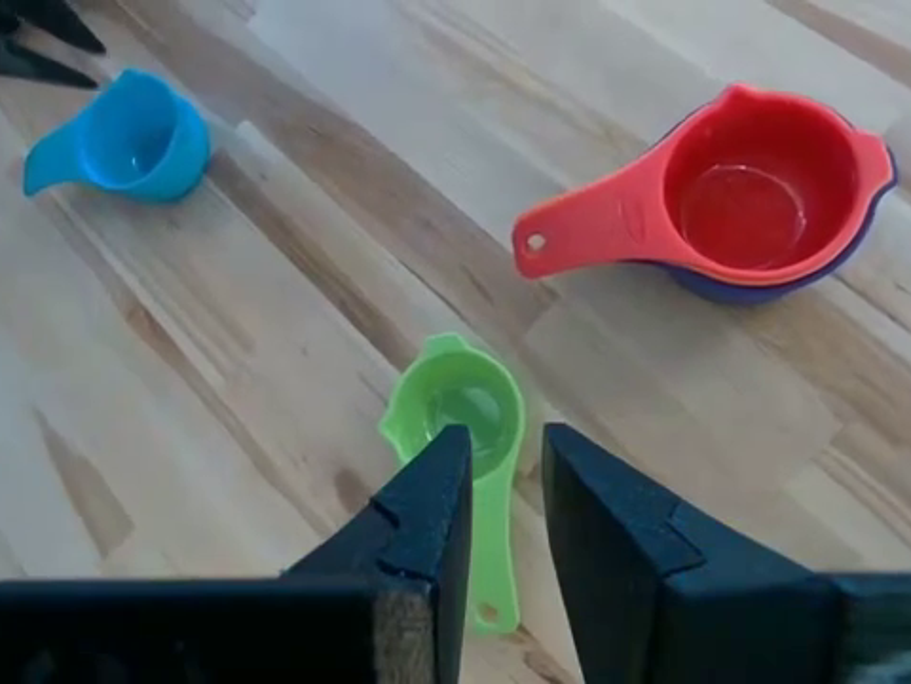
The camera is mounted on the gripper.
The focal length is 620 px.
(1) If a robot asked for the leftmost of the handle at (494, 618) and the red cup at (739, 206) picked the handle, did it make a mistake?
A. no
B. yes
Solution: A
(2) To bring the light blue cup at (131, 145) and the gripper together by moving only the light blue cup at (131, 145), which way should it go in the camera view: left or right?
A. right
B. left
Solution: A
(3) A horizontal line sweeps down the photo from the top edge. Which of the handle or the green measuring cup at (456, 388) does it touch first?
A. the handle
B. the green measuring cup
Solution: B
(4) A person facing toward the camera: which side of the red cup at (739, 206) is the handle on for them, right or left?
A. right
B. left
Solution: A
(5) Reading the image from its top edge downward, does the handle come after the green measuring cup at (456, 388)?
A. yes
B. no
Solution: A
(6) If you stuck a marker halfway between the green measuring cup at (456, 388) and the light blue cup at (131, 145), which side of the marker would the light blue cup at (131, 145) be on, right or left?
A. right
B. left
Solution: B
